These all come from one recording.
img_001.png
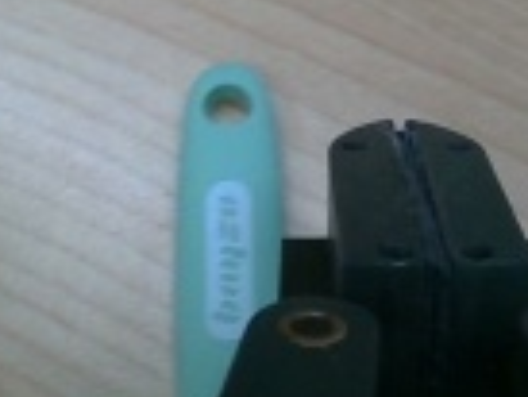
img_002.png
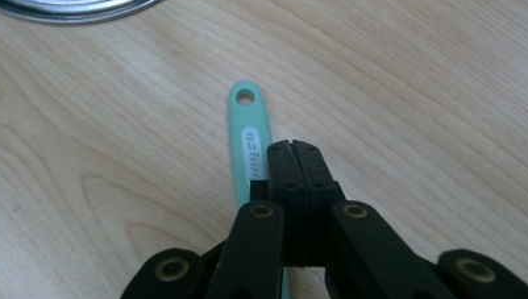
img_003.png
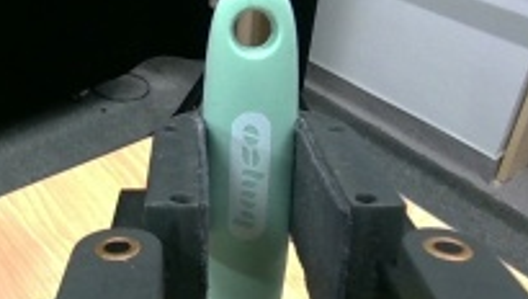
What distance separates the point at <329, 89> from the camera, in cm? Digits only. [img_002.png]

12.9

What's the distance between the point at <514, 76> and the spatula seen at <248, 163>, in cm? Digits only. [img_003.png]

156.6

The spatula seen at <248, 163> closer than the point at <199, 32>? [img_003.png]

yes

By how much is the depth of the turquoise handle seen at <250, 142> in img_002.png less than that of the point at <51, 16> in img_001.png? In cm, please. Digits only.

3.4

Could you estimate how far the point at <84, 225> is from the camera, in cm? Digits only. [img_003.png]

59.8

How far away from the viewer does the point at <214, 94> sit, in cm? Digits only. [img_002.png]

12.7

